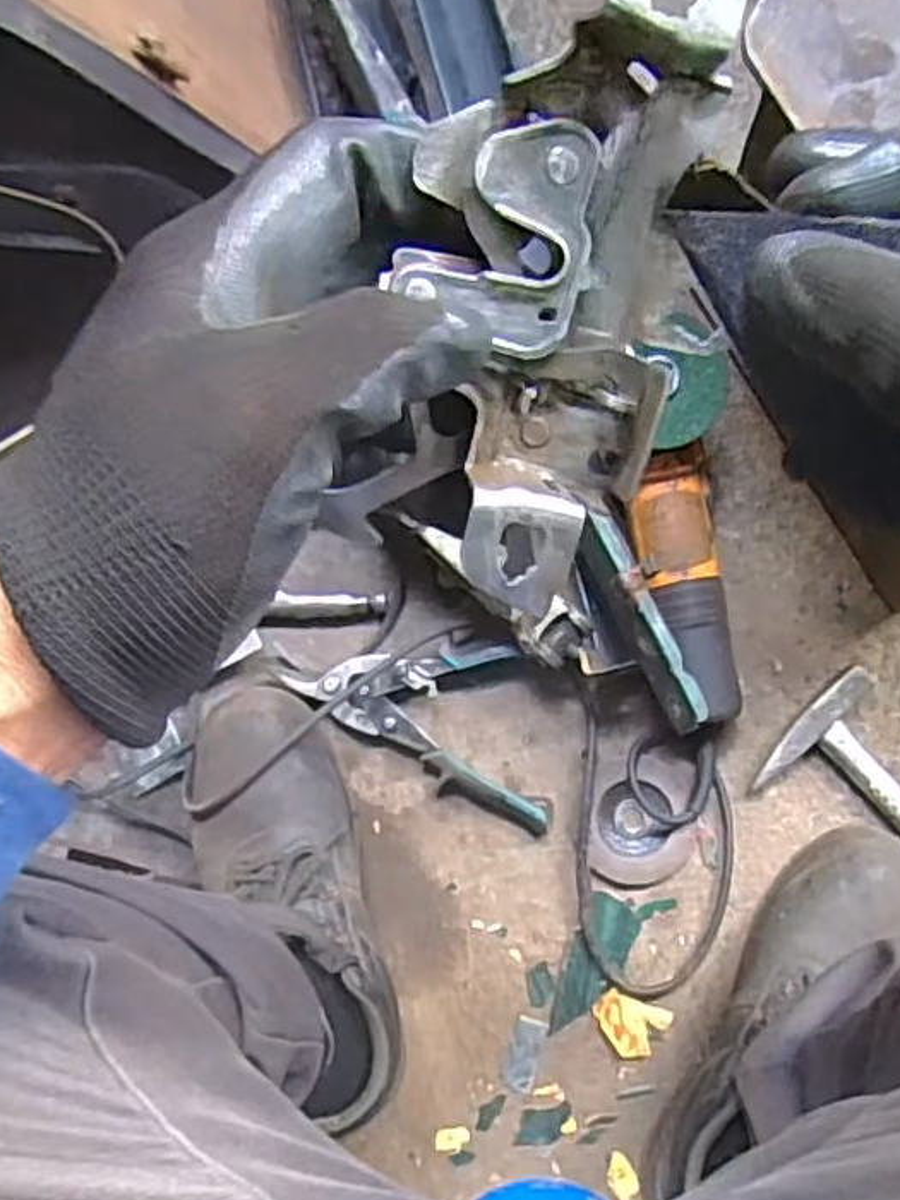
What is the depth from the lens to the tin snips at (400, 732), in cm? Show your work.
Edges: (277, 661), (551, 814)
Physical size across the line of sight ≈ 23.5 cm
Size in pixels = √((551 - 277)² + (814 - 661)²) = 314 px
Focal length ≈ 960 px
Distance = focal length × physical size / size in pixels = 960 × 23.5 / 314 = 71.8 cm
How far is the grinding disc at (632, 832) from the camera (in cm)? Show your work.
Edges: (646, 754), (645, 889)
Physical size across the line of sight ≈ 10.0 cm
Size in pixels = √((646 - 645)² + (889 - 754)²) = 135 px
Distance = focal length × physical size / size in pixels = 960 × 10.0 / 135 = 71.1 cm
